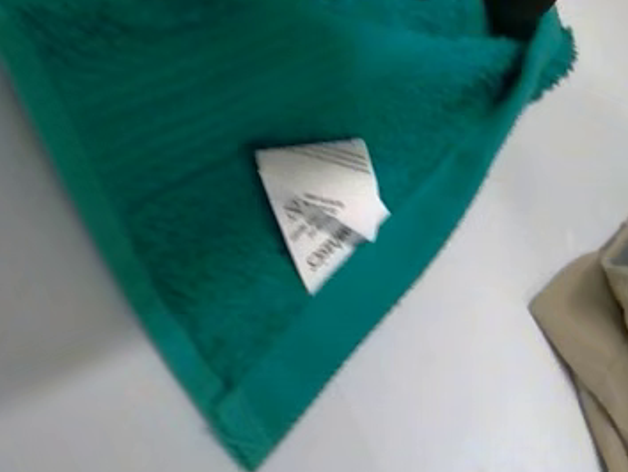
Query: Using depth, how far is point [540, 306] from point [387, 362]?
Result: Approx. 9.4 centimeters.
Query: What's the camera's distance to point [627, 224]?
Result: Approx. 36.8 centimeters.
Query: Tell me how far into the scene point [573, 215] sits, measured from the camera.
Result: Approx. 34.9 centimeters.
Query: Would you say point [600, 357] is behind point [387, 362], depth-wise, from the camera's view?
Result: Yes.
